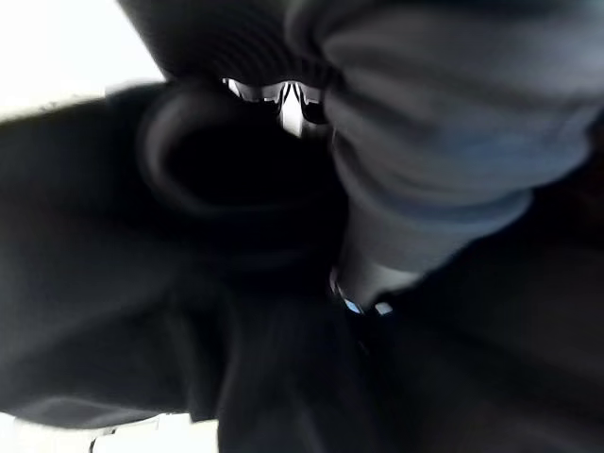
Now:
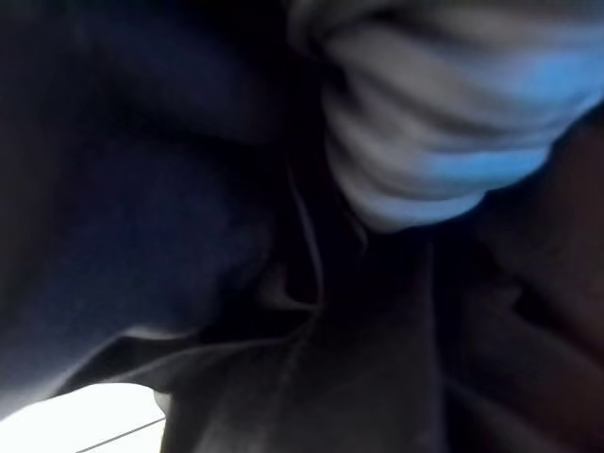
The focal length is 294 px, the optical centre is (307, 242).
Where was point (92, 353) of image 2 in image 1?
on the gripper
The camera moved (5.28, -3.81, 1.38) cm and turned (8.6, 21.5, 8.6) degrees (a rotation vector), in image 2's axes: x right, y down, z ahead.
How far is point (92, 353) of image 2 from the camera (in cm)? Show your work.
Same point in image 1: it moves with the camera, so can't triangulate
Estimated depth ≈ 6.7 cm
